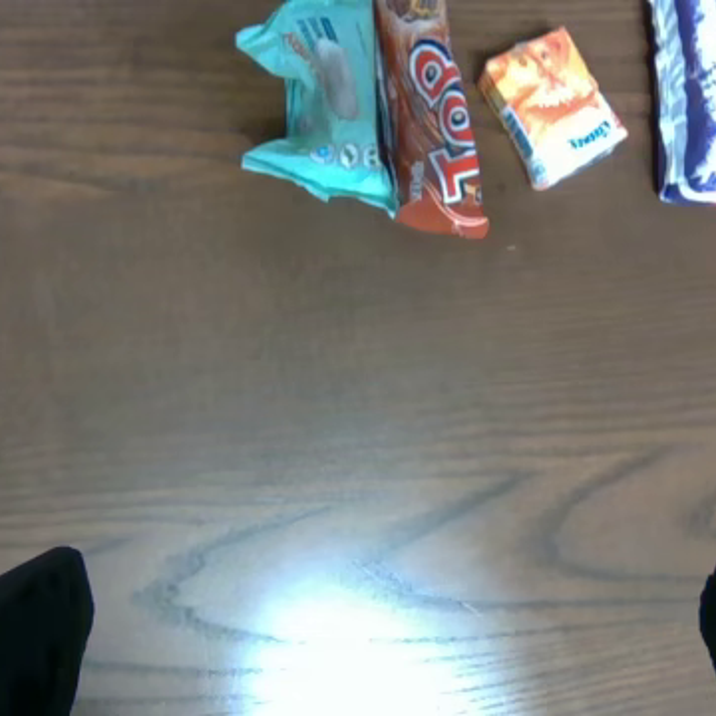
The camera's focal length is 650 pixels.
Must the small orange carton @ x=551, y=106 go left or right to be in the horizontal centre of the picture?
left
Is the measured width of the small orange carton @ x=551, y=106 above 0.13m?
nope
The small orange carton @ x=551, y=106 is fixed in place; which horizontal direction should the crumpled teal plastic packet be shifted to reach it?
right
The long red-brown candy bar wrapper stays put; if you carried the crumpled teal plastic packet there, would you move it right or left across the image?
right
